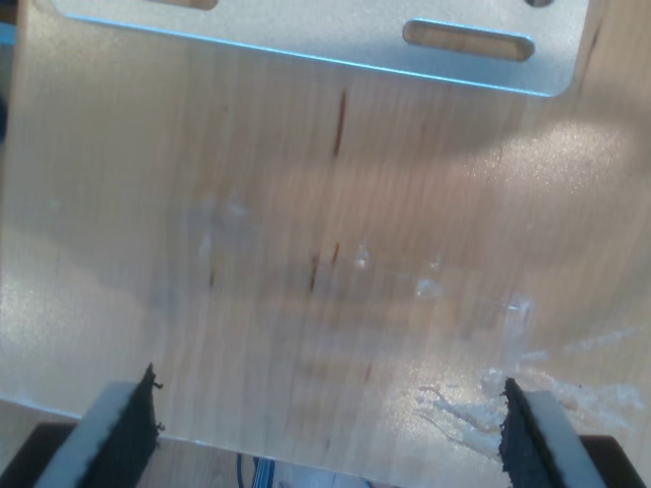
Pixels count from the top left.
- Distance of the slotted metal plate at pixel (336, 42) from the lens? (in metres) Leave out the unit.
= 0.141
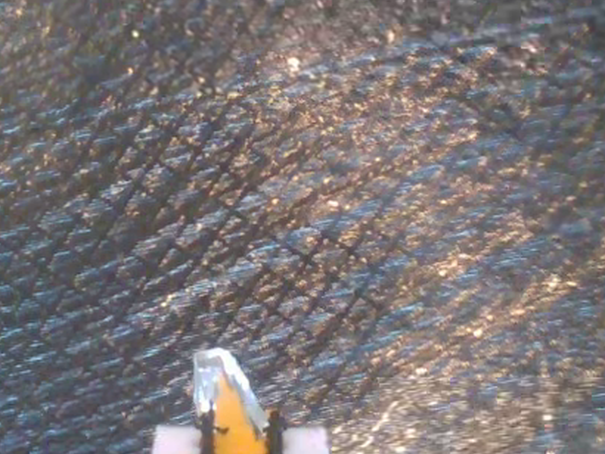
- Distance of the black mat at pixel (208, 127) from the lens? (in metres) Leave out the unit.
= 0.257
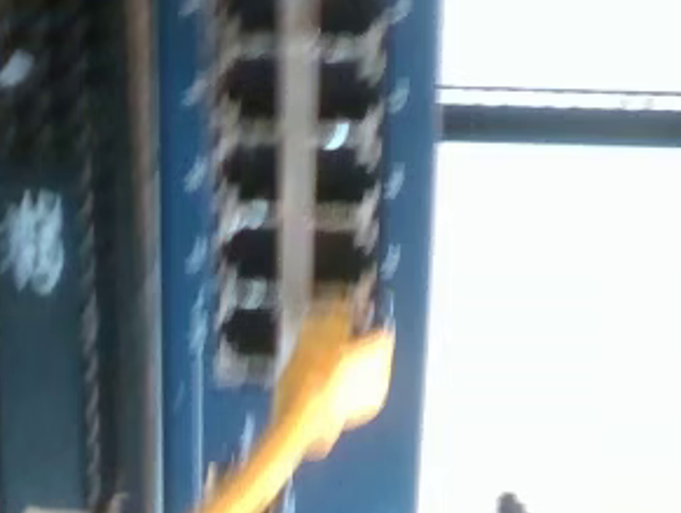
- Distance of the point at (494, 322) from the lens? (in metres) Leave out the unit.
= 2.146
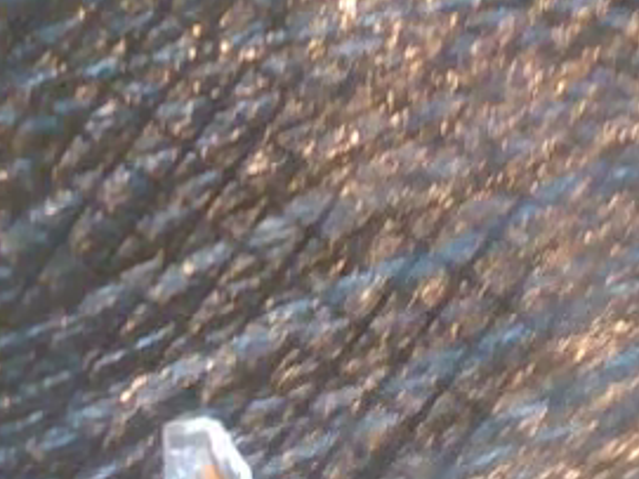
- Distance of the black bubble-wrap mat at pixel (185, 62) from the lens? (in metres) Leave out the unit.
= 0.252
